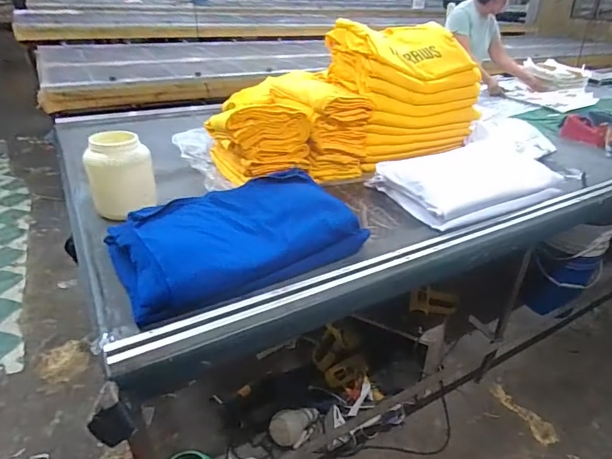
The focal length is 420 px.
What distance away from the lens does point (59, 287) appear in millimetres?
2171

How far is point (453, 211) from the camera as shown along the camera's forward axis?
1147 mm

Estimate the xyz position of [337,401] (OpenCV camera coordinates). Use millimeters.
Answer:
(120, 623, 1510)

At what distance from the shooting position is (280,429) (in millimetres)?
1420

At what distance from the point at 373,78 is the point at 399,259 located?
74.2 centimetres

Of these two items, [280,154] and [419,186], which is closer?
[419,186]

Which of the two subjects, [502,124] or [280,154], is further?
[502,124]

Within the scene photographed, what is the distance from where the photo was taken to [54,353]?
1.836m

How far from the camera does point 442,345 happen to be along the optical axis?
1.722 m

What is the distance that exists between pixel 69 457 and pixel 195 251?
39.44 inches

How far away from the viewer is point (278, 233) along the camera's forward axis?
101.5cm

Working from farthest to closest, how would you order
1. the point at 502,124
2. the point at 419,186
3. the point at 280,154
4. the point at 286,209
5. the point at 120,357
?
the point at 502,124 → the point at 280,154 → the point at 419,186 → the point at 286,209 → the point at 120,357

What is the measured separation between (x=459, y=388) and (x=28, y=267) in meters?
2.196

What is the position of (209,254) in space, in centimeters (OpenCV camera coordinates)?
(-20.6, 5.5, 95.2)

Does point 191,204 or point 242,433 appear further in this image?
point 242,433

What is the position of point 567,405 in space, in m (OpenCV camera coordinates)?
(1.079, 0.727, 1.618)

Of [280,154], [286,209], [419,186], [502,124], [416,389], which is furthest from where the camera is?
[502,124]

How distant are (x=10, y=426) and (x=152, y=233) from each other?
1.099 metres

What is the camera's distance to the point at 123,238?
38.70 inches

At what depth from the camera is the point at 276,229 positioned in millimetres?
1026

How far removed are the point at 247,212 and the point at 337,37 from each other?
0.874 metres

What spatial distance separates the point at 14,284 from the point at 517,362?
95.94 inches

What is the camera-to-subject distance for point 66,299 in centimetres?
210.5
